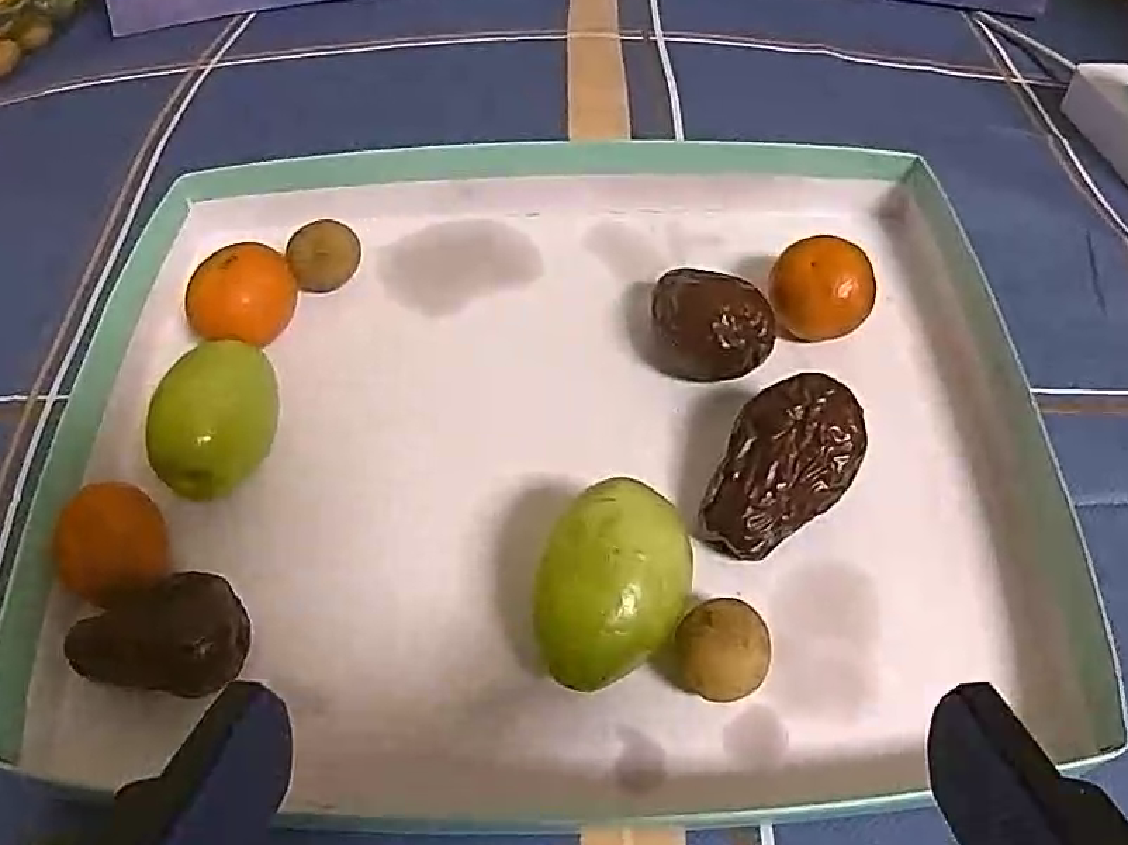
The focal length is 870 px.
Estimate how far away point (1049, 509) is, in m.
0.225
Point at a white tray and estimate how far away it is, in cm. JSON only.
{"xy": [478, 374], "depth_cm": 27.7}
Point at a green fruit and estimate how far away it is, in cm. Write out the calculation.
Location: (619, 558)
Opposite edges: (561, 683), (656, 493)
Apparent size = √((656 - 561)² + (683 - 493)²) = 212 px
True size ≈ 5.1 cm
Distance = focal length × true size / apparent size = 870 × 5.1 / 212 = 20.9 cm
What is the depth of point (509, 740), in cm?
21.1
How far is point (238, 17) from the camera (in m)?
0.440
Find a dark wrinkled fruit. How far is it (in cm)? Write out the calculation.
Location: (799, 437)
Opposite edges: (740, 558), (830, 377)
Apparent size = √((830 - 740)² + (558 - 377)²) = 202 px
True size ≈ 5.6 cm
Distance = focal length × true size / apparent size = 870 × 5.6 / 202 = 24.1 cm
